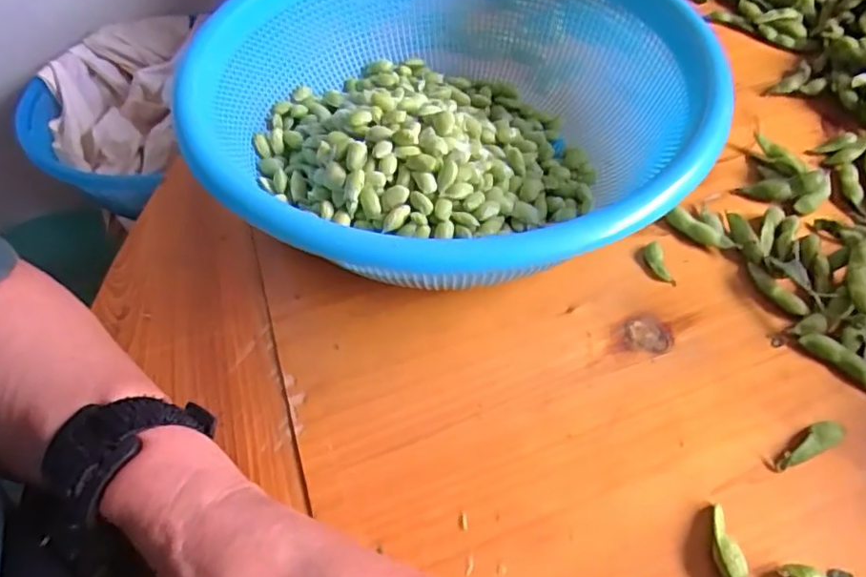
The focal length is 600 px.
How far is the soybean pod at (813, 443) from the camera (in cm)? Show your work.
Opposite edges: (773, 463), (843, 426)
Real size ~ 3.7 cm
Apparent size = sqrt((843 - 773)**2 + (463 - 426)**2) = 79 px
Depth = focal length * real size / apparent size = 600 * 3.7 / 79 = 28.1 cm
